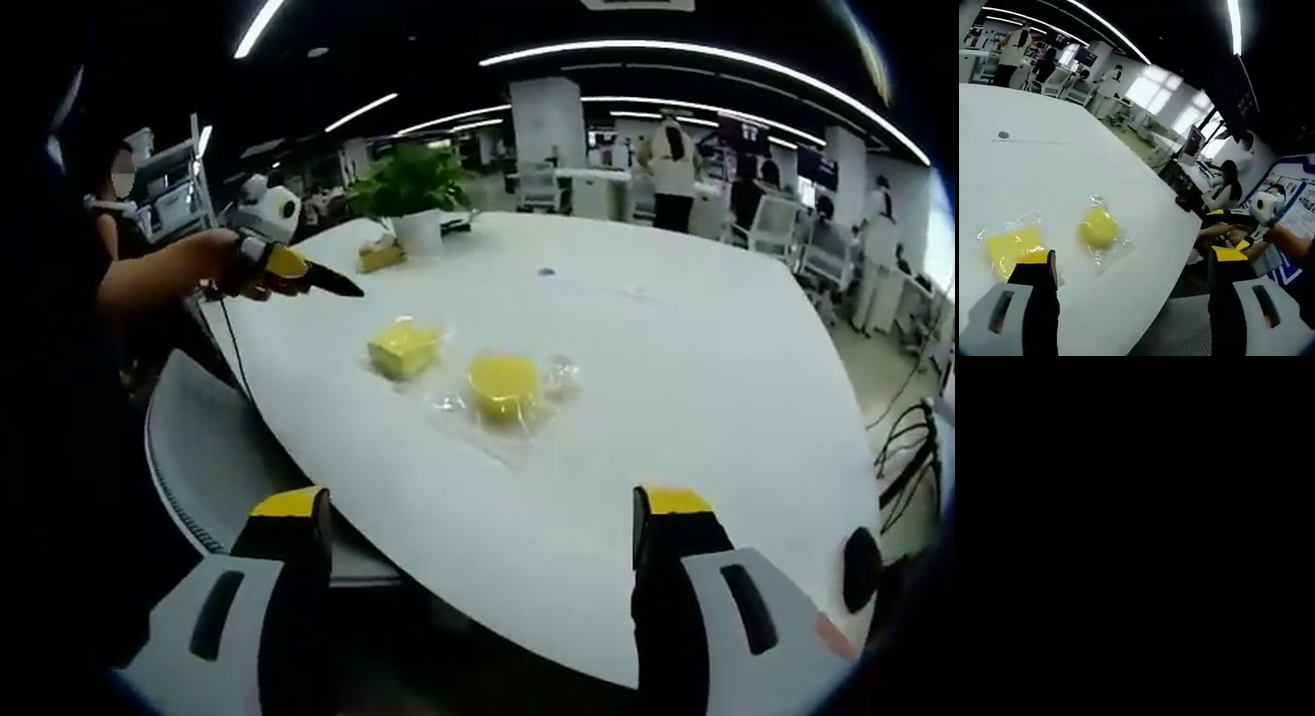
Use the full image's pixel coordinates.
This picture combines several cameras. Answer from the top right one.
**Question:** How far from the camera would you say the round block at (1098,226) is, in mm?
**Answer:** 281 mm

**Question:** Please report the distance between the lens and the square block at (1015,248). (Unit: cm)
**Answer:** 14.6 cm

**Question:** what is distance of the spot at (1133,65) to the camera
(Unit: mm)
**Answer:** 4822 mm

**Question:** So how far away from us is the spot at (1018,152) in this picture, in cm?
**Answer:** 32.9 cm

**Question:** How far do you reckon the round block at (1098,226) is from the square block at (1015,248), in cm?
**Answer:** 16.2 cm

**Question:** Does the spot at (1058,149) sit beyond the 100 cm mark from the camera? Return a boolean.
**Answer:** false

